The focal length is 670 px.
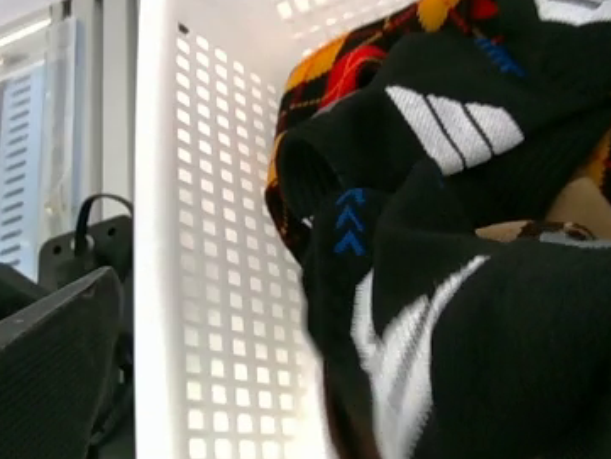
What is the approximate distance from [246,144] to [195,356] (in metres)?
0.123

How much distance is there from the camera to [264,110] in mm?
364

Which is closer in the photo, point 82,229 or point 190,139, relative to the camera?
point 190,139

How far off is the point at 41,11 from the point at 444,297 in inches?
19.47

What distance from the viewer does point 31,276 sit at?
42.7 cm

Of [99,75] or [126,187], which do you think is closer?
[126,187]

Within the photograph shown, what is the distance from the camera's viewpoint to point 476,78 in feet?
0.951

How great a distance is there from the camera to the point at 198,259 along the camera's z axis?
283 millimetres

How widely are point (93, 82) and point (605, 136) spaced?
1.135 feet

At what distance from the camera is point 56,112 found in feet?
1.551

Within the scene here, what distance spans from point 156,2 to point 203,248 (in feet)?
0.412

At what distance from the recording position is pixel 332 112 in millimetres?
281

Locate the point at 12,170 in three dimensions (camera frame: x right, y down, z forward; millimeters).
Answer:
(-206, -42, 470)

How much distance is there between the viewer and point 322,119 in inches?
10.96

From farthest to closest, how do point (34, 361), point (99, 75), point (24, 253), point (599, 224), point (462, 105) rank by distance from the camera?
1. point (99, 75)
2. point (24, 253)
3. point (462, 105)
4. point (599, 224)
5. point (34, 361)

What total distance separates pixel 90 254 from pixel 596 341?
346 mm

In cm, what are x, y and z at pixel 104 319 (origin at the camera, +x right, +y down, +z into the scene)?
(-4.3, 1.9, 14.3)

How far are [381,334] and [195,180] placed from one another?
0.167 metres

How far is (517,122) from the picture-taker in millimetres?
276

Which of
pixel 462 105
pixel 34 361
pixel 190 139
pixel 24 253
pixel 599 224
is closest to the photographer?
pixel 34 361

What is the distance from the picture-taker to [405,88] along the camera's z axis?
0.947ft

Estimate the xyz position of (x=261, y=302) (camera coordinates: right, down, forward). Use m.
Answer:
(-0.020, 0.033, 0.308)

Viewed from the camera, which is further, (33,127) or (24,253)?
(33,127)
